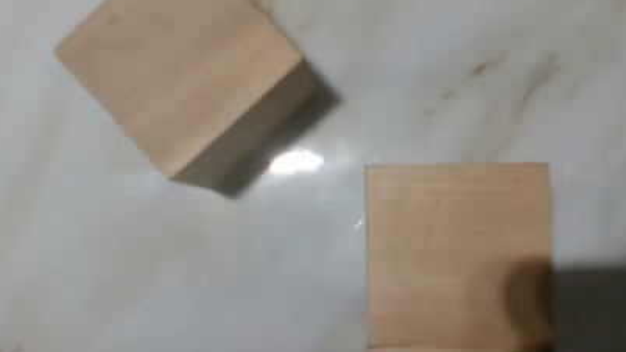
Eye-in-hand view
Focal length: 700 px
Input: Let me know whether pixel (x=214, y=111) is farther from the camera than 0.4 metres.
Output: No
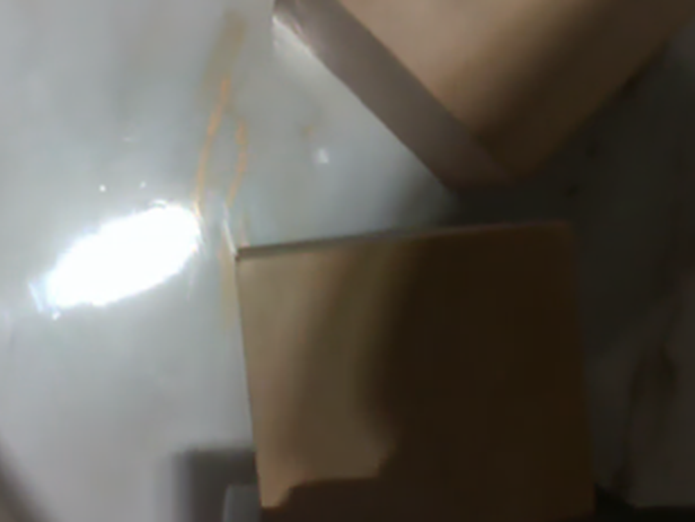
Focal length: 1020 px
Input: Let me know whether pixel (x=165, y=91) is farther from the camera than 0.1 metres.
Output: Yes
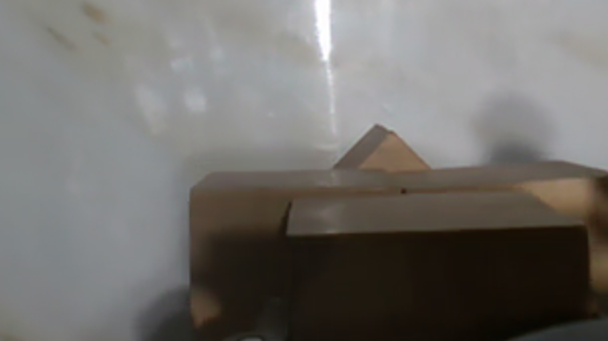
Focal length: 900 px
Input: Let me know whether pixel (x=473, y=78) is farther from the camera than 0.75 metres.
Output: No
